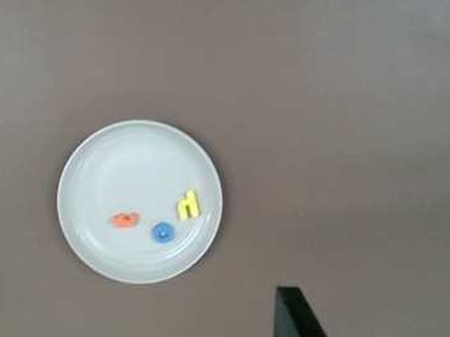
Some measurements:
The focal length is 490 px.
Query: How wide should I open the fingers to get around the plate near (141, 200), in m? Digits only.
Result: 0.198
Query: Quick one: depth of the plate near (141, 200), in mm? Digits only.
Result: 605
